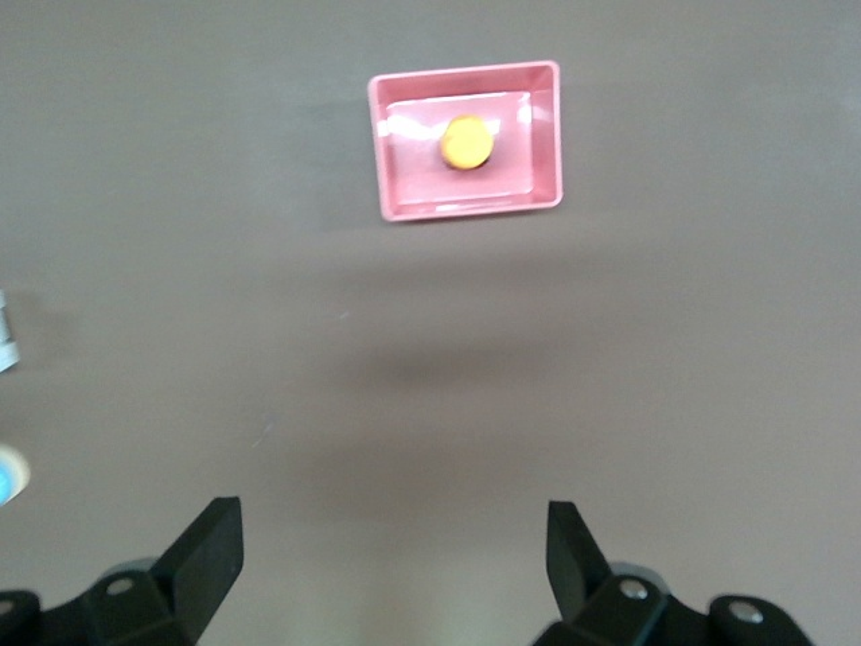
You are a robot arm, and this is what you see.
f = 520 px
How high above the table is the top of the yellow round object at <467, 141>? 82 mm.
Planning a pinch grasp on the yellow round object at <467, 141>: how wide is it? 40 mm.
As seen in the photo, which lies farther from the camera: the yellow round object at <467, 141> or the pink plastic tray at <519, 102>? The pink plastic tray.
